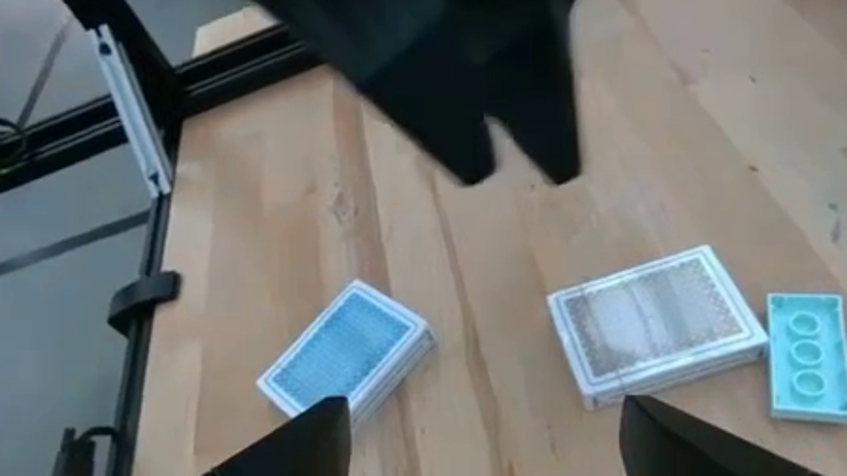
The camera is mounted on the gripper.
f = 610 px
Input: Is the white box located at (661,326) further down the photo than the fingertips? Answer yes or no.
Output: No.
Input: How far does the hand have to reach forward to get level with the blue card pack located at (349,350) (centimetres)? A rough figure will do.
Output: In the pointing direction, the distance still to close between the jaws and the blue card pack located at (349,350) is 23 centimetres.
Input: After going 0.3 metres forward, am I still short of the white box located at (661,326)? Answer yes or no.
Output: no
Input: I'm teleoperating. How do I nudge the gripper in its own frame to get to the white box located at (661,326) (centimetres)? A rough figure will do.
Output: The TCP reaches the white box located at (661,326) after a tool-frame translation of 11 centimetres to the right, 6 centimetres down and 19 centimetres forward.
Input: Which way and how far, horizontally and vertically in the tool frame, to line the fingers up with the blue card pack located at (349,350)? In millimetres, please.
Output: To line the gripper up with the blue card pack located at (349,350) in its own frame, it should move 56 millimetres to the left and 88 millimetres down.
